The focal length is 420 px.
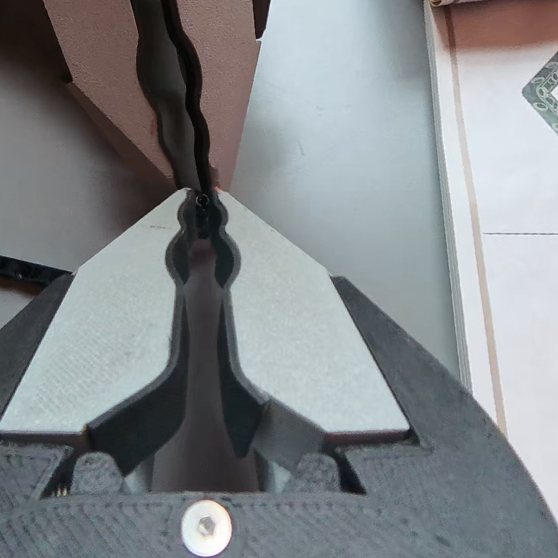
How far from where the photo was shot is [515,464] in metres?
0.071

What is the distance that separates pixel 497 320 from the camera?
14.9cm

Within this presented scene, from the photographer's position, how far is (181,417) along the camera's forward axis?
0.078 metres

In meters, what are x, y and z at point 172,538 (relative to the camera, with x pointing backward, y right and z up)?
(-0.051, -0.013, -0.030)

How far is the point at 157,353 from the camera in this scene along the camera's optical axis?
7.6cm

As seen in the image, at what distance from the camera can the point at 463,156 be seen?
16.2 cm

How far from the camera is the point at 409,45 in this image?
0.592 feet

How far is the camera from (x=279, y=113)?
0.174m

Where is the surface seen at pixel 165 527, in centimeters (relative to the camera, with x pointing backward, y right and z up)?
(-5.1, -1.4, -2.9)

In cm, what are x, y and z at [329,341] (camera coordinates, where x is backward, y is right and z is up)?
(-8.4, 0.8, -1.1)

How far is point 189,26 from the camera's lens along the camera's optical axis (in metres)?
0.120

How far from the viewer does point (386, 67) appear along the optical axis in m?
0.178
